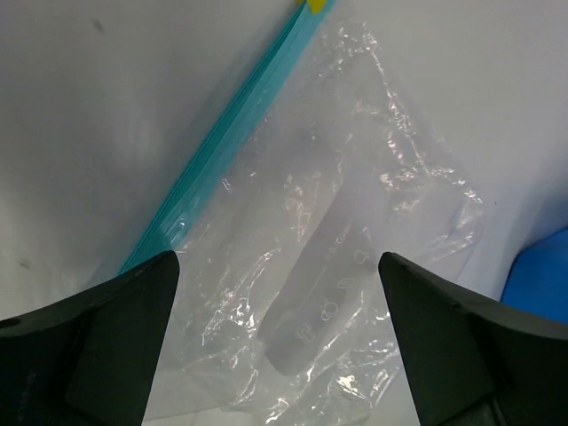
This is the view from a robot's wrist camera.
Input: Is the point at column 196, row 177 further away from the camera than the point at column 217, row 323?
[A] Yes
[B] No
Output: [B]
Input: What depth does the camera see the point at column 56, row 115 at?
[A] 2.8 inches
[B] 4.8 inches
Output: [B]
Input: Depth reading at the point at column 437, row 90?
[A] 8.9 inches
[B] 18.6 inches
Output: [A]
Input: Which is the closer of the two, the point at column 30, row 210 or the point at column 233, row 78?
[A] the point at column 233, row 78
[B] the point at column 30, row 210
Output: [B]
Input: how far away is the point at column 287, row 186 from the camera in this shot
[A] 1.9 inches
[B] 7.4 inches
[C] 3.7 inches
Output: [B]
